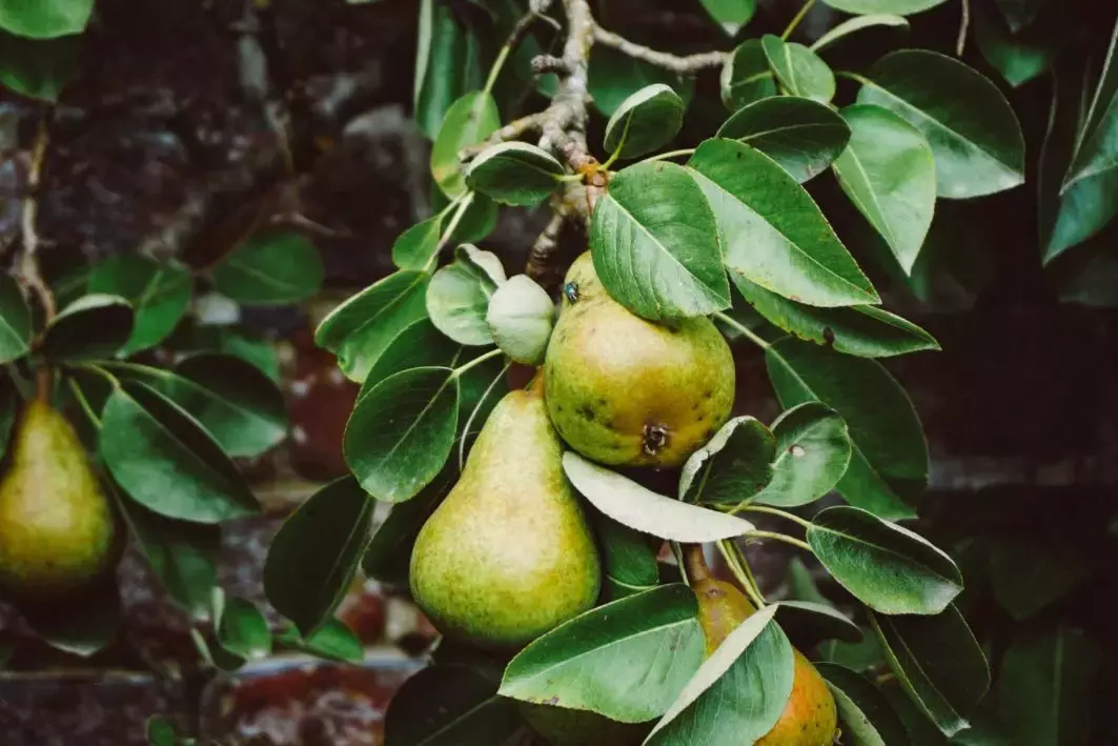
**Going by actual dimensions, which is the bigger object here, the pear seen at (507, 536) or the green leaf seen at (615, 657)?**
The pear is the larger one.

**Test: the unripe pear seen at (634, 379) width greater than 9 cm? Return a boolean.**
false

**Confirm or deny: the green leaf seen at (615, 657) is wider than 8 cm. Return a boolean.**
false

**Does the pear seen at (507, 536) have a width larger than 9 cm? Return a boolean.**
false

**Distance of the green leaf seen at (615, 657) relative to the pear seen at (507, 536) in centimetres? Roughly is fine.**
Straight line: 5 cm.

